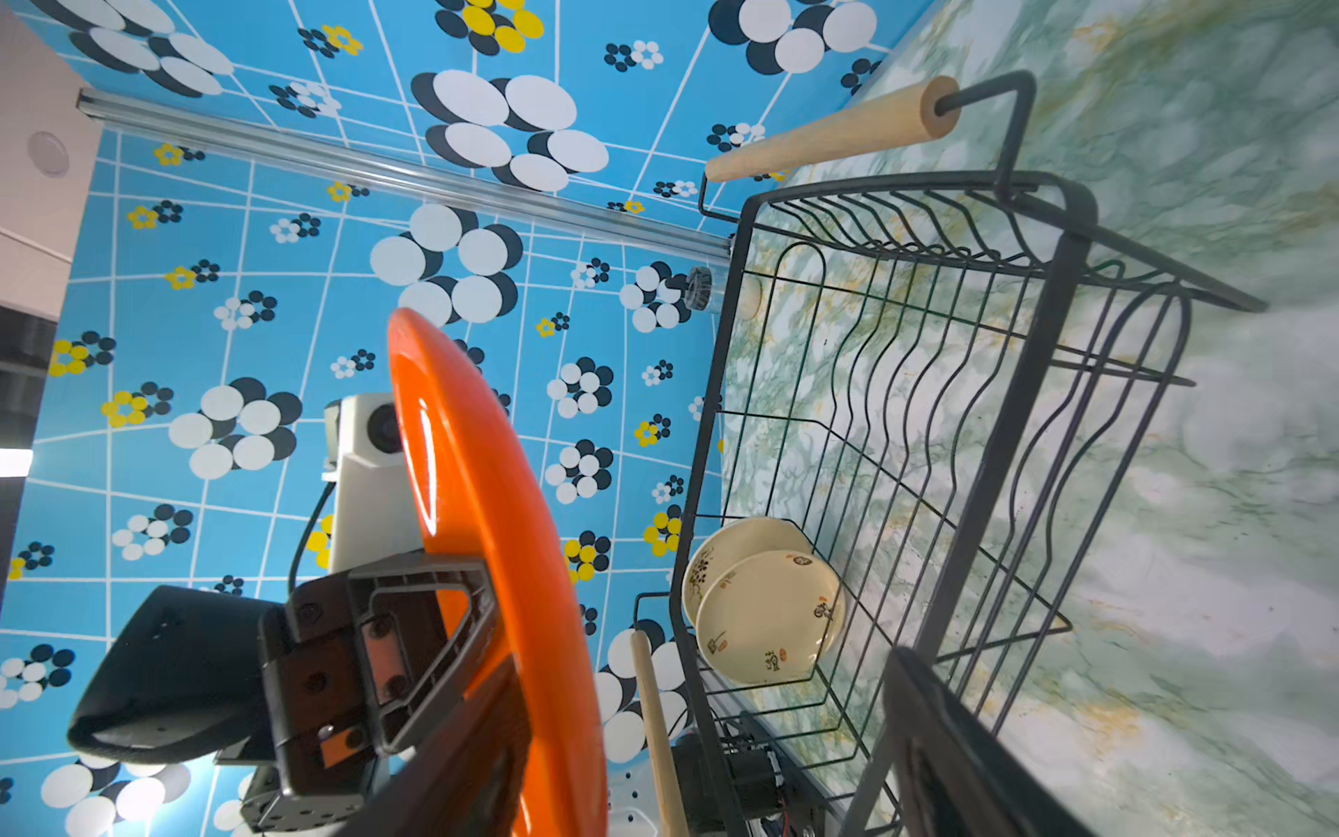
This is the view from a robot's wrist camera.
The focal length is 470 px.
Is the small plate seen at (769, 612) sitting left or right of the orange plate seen at (476, 489) in the photo?
Right
Considering the gripper fingers open to 30 cm, is the small plate seen at (769, 612) narrow enough to fit between them?
Yes
Is the orange plate seen at (476, 489) farther from the camera or closer to it than the small plate seen at (769, 612)?
Closer
